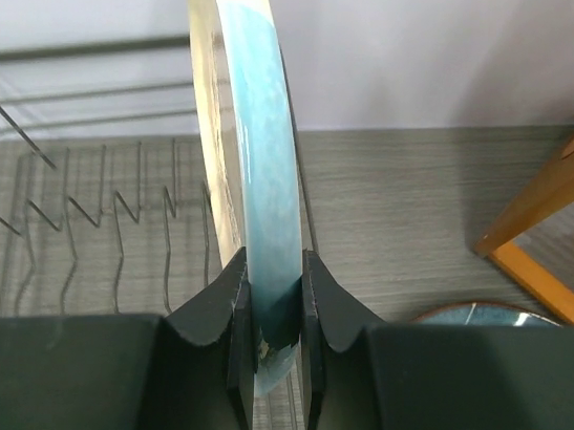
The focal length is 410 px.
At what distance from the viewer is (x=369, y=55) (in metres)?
0.307

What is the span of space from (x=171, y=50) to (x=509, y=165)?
31.2 centimetres

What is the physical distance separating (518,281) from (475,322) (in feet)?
0.179

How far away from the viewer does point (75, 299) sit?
0.324 m

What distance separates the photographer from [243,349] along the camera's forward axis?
77mm

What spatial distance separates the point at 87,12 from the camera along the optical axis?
26.1 cm

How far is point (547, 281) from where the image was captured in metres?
0.310

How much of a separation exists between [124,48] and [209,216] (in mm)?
144

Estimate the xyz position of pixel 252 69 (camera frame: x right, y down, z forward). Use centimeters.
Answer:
(-0.8, -3.2, 9.0)

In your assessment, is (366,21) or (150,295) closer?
(366,21)

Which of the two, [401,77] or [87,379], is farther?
[401,77]

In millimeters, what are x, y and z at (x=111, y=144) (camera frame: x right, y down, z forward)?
(-162, -66, 379)

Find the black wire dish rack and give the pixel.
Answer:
(77, 213)

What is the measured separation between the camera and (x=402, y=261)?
341 millimetres

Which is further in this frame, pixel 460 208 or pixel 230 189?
pixel 460 208

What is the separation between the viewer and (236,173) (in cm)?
21.4

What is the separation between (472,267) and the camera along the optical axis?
0.339 metres

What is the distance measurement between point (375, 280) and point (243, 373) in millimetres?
269
